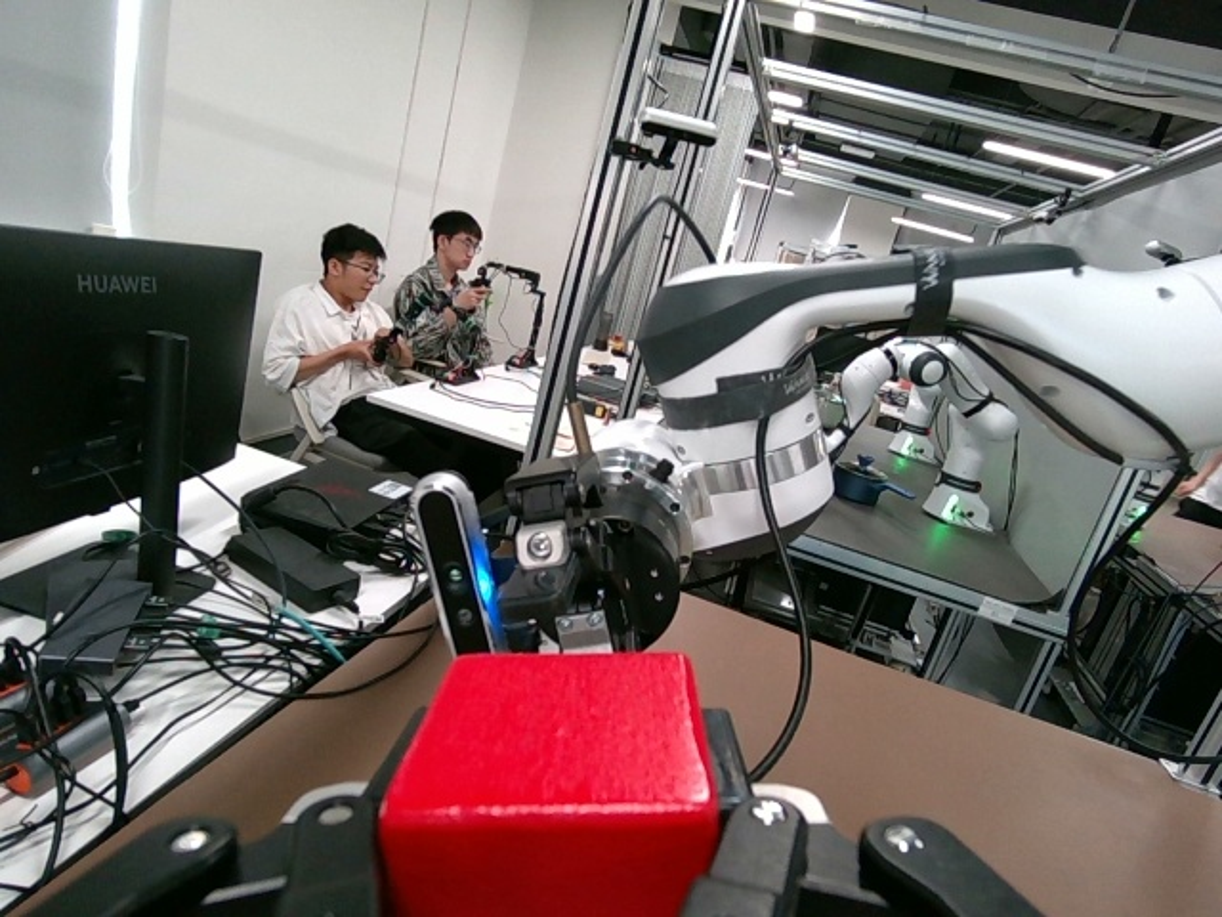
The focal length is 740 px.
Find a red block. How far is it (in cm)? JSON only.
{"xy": [554, 791], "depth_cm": 10.9}
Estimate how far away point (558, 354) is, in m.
1.248
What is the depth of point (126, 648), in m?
0.766
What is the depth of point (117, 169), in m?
2.411
